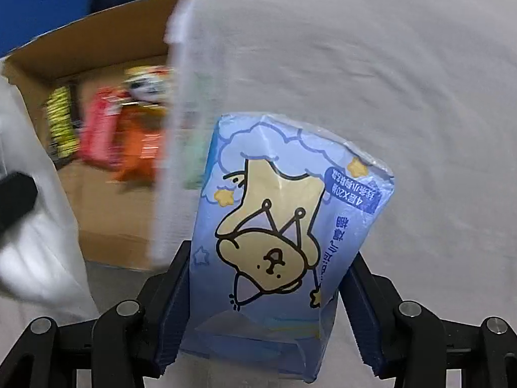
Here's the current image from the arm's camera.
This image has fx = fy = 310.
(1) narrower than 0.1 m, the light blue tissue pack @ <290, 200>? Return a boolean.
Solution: True
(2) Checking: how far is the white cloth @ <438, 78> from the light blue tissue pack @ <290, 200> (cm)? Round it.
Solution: approx 29 cm
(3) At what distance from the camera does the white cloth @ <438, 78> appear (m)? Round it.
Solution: That's 0.29 m.
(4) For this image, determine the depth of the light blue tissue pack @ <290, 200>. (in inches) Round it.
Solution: 3 in.
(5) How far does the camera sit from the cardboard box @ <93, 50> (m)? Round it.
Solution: Approximately 0.34 m.
